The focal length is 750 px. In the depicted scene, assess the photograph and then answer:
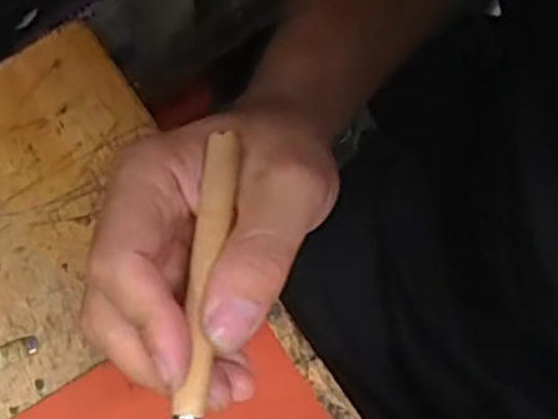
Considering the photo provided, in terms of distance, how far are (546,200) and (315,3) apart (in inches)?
6.08

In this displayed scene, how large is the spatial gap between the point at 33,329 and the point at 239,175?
0.160 m

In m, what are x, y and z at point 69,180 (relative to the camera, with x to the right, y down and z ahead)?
(-0.110, -0.015, 0.388)

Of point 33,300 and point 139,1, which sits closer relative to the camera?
point 33,300

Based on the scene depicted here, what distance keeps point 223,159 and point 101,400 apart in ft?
0.478

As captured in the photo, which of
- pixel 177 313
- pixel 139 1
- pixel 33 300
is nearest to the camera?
pixel 177 313

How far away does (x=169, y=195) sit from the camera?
25.6 centimetres

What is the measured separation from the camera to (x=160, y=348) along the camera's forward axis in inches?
8.98

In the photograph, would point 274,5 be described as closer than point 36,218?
No

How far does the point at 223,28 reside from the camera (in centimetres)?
64.0

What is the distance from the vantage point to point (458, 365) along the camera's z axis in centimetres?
49.2

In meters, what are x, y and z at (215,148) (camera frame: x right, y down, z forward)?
(-0.023, -0.021, 0.266)

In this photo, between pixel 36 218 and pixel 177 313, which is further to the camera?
pixel 36 218

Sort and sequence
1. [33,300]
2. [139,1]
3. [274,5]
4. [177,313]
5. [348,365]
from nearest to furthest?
1. [177,313]
2. [33,300]
3. [139,1]
4. [348,365]
5. [274,5]

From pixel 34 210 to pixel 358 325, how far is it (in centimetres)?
26.2

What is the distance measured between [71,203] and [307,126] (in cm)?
15.2

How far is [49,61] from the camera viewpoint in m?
0.409

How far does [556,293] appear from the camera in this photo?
411 mm

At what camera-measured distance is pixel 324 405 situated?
34.6cm

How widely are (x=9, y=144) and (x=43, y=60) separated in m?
0.050

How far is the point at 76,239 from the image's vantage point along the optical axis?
1.232 feet

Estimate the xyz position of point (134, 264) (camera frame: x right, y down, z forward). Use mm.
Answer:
(-46, 17, 235)

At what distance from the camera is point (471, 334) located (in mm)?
473
